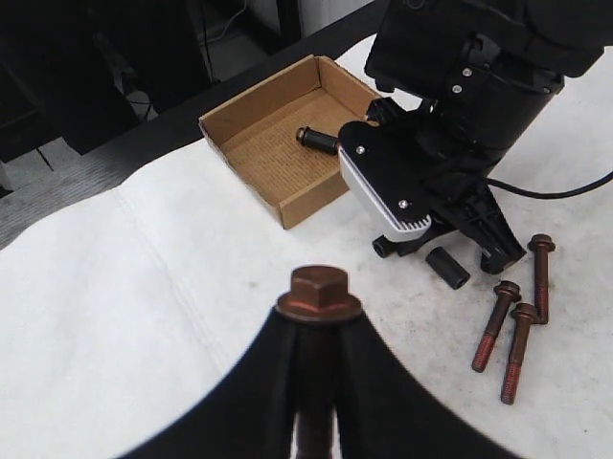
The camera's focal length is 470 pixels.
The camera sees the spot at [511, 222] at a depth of 414mm.
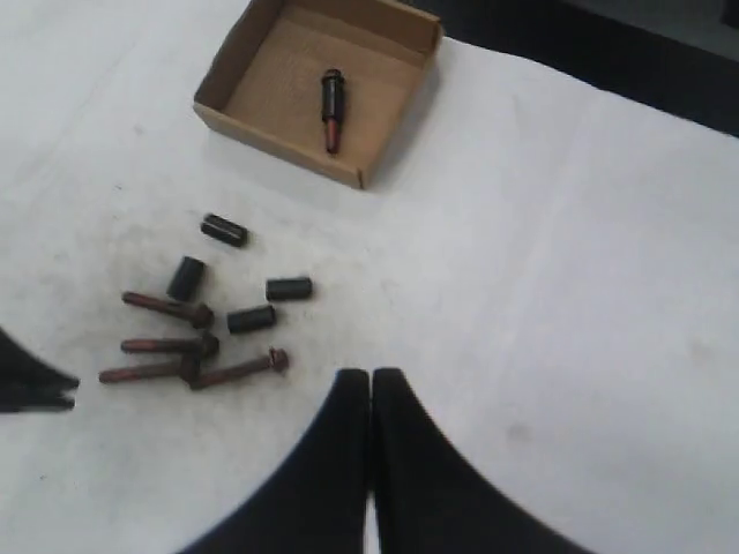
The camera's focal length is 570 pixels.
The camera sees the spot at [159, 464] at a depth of 414mm.
